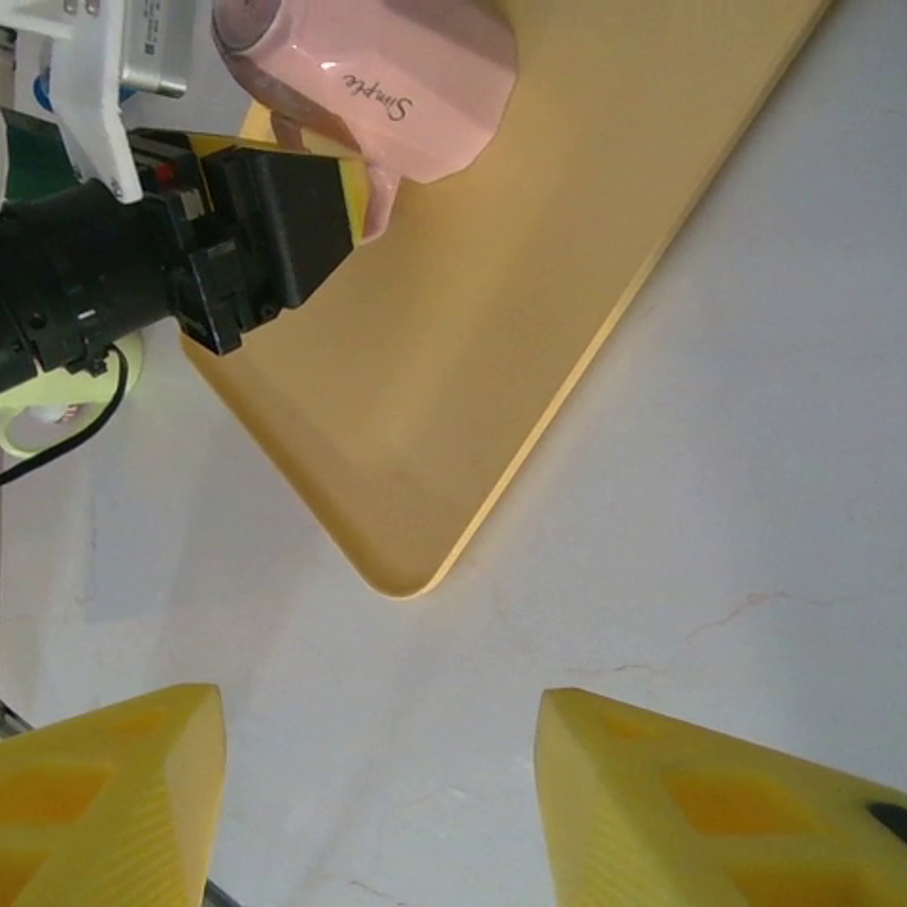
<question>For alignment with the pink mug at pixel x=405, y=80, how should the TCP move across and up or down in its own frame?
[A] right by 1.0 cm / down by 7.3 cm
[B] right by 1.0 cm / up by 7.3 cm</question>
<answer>[B]</answer>
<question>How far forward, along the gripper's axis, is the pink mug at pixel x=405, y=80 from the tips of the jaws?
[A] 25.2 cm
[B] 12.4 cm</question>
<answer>[A]</answer>
